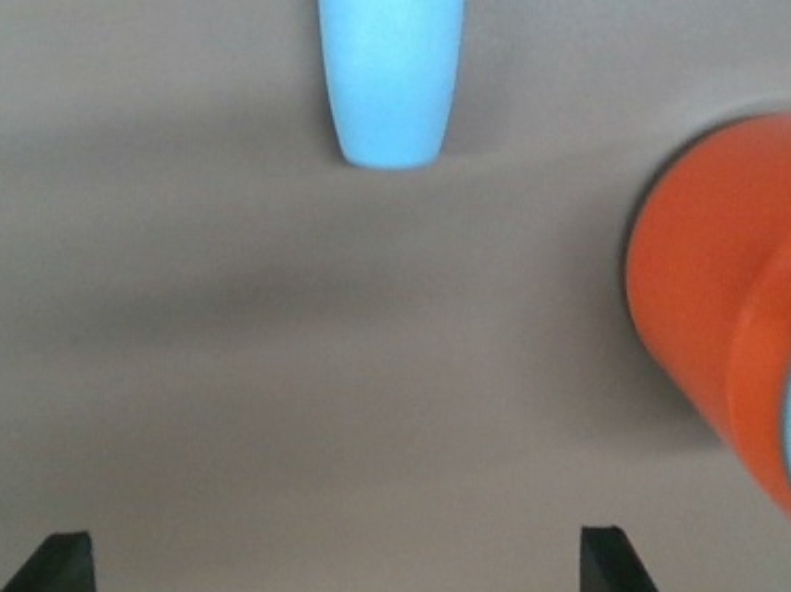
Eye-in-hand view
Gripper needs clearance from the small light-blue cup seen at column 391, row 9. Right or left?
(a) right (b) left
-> b
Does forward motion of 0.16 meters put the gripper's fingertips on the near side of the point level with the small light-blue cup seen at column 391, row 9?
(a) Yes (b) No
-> a
